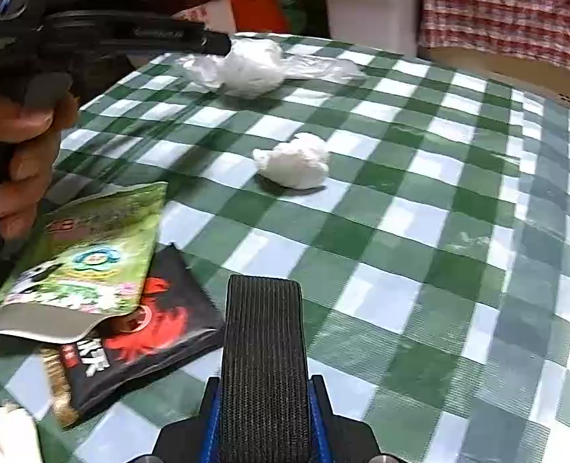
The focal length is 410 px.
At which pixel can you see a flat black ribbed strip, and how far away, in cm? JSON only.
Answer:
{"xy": [263, 375], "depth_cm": 11.1}

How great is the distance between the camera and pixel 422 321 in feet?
0.56

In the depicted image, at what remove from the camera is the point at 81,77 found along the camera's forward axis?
51.1 centimetres

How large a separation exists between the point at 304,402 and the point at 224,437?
0.081 feet

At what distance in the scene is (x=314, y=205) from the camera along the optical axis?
231 millimetres

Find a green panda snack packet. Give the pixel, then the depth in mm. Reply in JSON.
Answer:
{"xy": [86, 265], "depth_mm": 187}

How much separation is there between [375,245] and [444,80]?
0.805 feet

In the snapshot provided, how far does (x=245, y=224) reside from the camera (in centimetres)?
22.5

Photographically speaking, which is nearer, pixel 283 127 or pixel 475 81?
pixel 283 127

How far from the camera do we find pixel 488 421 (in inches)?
5.16

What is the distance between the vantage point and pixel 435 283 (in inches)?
7.24

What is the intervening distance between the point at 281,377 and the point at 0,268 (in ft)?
0.70

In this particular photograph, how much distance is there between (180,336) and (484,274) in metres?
0.15

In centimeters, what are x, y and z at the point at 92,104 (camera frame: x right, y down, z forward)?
(-19.8, -14.0, 38.2)

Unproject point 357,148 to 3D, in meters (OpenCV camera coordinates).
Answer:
(0.049, -0.057, 0.271)

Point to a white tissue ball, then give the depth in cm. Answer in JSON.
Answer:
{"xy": [295, 160], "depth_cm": 22.9}

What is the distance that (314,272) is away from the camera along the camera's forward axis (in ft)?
0.64

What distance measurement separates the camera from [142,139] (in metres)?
0.31

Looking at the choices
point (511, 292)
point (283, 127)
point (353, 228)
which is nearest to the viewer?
point (511, 292)

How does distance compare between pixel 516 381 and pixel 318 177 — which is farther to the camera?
pixel 318 177
